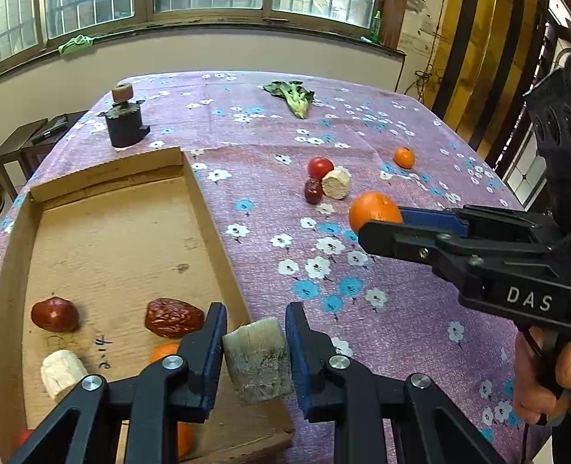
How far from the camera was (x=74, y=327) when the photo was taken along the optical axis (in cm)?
14.4

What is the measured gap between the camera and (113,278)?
18.1 centimetres

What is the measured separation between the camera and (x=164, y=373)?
66 mm

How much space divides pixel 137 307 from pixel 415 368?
0.213 meters

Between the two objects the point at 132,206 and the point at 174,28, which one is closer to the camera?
the point at 132,206

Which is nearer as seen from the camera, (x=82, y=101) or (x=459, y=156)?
(x=459, y=156)

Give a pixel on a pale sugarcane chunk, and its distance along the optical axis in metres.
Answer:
(258, 362), 0.092 metres

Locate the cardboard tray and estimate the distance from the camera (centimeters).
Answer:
[128,245], 20.4 centimeters

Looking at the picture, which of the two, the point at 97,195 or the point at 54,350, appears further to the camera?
the point at 97,195

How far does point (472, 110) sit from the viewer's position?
1018 millimetres

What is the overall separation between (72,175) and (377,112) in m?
0.560

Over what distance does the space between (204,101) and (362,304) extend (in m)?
0.423

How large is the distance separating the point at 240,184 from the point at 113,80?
1175 millimetres

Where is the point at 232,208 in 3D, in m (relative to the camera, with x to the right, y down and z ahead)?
(-0.050, -0.023, 0.258)

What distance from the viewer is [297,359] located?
0.081 meters

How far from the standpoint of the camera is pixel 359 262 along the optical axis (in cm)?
23.5

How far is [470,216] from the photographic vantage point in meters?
0.138

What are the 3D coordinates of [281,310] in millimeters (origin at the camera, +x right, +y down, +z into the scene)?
(-2, 57, 193)

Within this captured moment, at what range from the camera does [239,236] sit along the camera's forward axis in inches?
9.21
